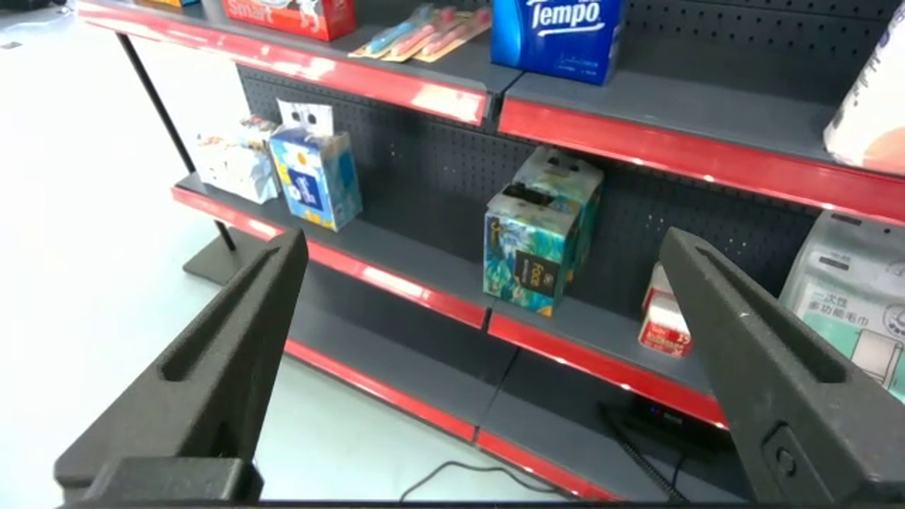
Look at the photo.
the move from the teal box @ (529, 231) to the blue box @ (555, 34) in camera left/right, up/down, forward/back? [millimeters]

8 mm right, then 228 mm up, then 139 mm back

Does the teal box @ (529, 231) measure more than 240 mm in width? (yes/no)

no

